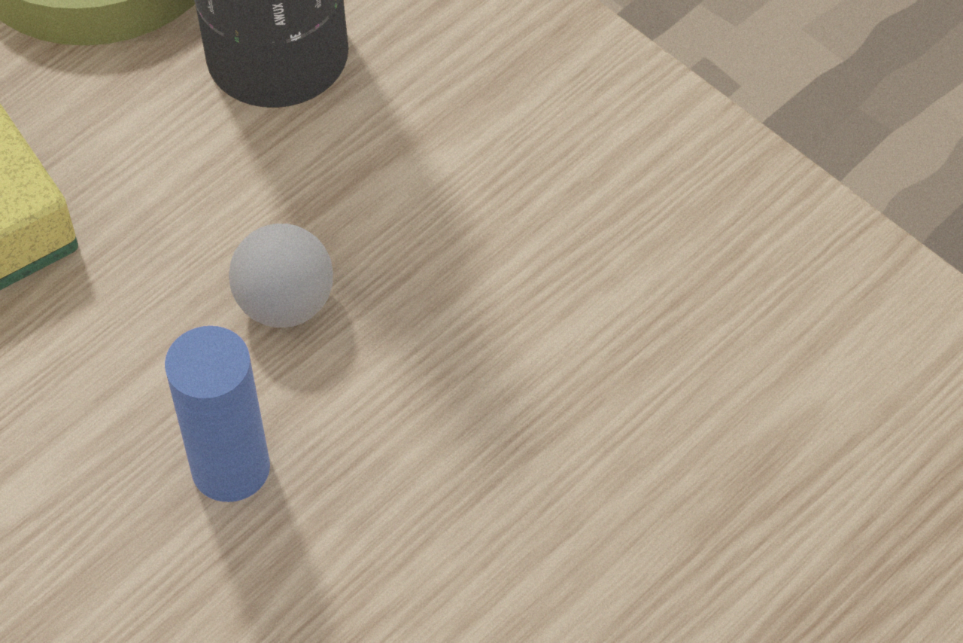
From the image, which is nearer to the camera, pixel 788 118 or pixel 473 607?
pixel 473 607

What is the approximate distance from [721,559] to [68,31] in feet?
1.17

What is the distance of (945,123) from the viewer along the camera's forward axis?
202.3cm

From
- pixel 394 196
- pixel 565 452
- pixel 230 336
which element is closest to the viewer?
pixel 230 336

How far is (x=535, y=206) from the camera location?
939 millimetres

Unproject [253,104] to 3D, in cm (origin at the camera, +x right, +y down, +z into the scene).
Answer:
(-9.4, -8.9, 96.8)

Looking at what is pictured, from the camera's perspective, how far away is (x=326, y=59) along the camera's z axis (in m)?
0.96

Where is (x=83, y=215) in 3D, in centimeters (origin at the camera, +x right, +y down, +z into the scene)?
(-16.0, -4.2, 94.0)

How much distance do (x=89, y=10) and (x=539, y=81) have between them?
0.618 feet

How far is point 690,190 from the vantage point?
942 millimetres

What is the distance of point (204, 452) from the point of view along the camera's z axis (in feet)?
2.75

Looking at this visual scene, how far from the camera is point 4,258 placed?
0.91m

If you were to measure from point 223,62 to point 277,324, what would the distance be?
126 millimetres

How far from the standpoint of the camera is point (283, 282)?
2.885 ft

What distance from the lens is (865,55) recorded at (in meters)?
2.06

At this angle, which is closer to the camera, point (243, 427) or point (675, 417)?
point (243, 427)

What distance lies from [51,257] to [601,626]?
265mm
